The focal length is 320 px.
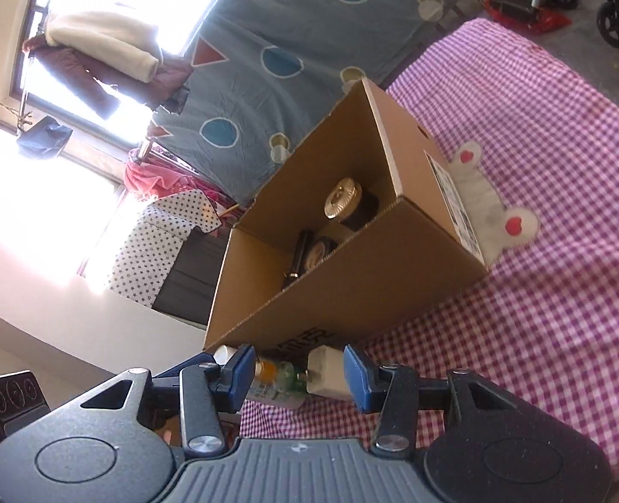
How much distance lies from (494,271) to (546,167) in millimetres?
101

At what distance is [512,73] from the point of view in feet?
0.87

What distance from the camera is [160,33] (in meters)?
0.97

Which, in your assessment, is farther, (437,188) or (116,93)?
(116,93)

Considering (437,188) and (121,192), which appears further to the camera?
(121,192)

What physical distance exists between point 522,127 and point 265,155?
1650 mm

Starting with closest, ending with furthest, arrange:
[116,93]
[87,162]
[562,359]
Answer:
[562,359]
[116,93]
[87,162]

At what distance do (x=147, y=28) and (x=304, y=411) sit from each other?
131.4cm

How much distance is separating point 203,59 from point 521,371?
5.576 ft

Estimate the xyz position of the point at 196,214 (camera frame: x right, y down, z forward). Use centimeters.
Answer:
(-54.3, -18.4, 147.8)

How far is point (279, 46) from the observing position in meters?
1.29

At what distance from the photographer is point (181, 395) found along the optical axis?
73mm

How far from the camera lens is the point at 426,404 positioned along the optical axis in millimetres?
83

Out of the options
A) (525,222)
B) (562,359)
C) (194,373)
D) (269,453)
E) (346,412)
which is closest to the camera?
(269,453)

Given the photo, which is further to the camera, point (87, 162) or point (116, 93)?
point (87, 162)

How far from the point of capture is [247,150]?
174.0cm

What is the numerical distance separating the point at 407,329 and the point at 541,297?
12.1cm

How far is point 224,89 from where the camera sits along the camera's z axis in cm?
146.9

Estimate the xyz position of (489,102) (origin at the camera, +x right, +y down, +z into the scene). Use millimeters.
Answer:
(197, -166, 283)

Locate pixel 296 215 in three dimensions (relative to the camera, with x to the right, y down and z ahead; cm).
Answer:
(-1.9, -5.2, 46.1)

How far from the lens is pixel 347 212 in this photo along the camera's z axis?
0.36 metres

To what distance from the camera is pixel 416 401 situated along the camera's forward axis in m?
0.07

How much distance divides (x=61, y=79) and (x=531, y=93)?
4.360 feet
